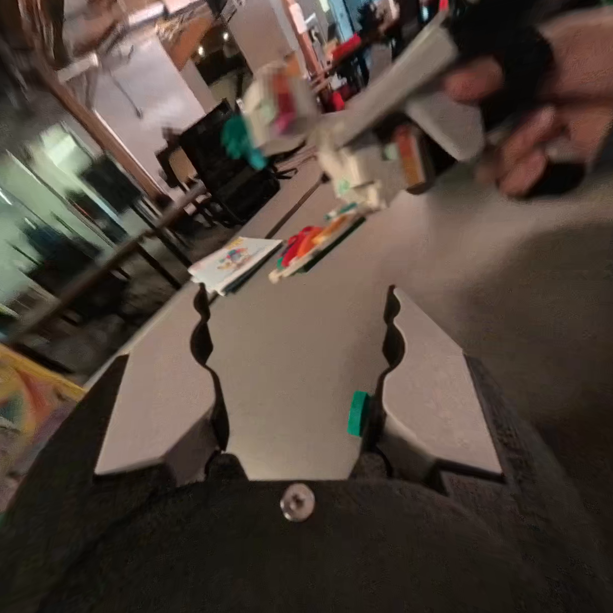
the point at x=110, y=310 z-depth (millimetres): 2459
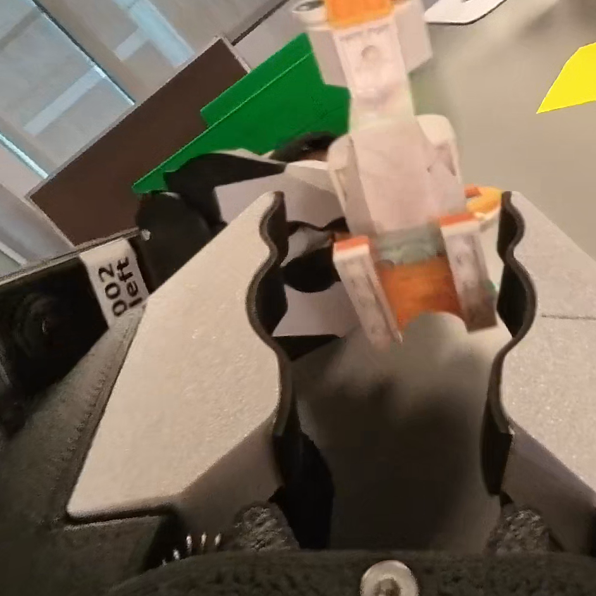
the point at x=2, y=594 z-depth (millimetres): 65
